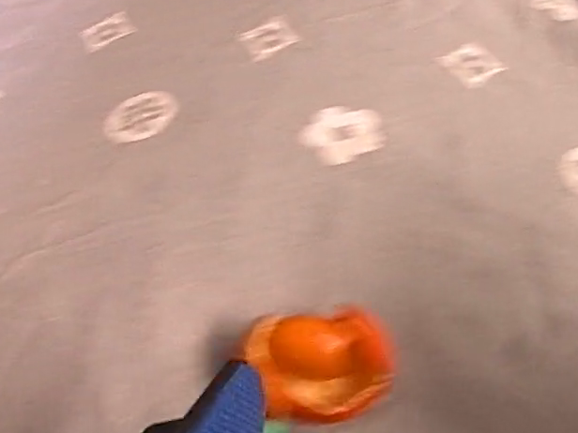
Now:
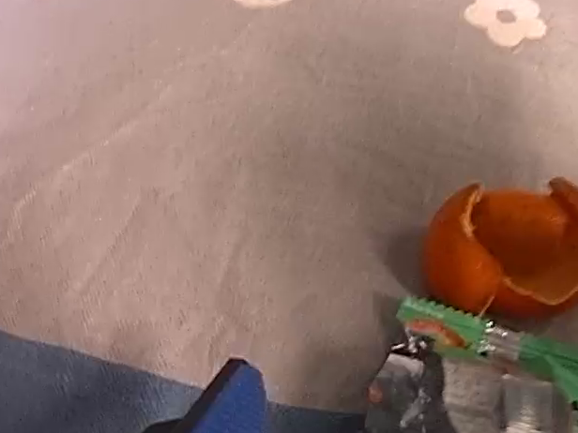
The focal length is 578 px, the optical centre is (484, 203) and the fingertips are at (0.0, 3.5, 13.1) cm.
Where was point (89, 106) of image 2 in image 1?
out of view
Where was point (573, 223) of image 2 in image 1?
[357, 341]
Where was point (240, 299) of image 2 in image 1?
[105, 410]
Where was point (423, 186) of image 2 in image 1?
[247, 308]
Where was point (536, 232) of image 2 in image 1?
[322, 352]
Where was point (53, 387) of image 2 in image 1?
out of view
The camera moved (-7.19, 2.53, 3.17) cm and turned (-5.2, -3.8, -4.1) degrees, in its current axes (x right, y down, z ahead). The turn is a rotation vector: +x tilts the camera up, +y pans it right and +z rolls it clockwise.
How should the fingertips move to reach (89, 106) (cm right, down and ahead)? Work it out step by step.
Match in image 1: out of view, so can't triangulate
Depth by eye ≈ 21.9 cm
Right of the camera ≈ -18.2 cm
Down from the camera ≈ -4.5 cm
From the fingertips = (right, down, depth) - fingertips = (-18.2, -4.5, 21.9) - (0.0, 3.5, 13.1) = (-18.2, -8.0, 8.8) cm
Between the fingers? no
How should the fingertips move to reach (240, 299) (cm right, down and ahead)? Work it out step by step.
Match in image 1: (105, 410)
Lens distortion: too large to triangulate
Depth by eye ≈ 18.3 cm
Right of the camera ≈ -8.3 cm
Down from the camera ≈ 3.3 cm
From the fingertips = (right, down, depth) - fingertips = (-8.3, 3.3, 18.3) - (0.0, 3.5, 13.1) = (-8.3, -0.2, 5.2) cm
Between the fingers? no
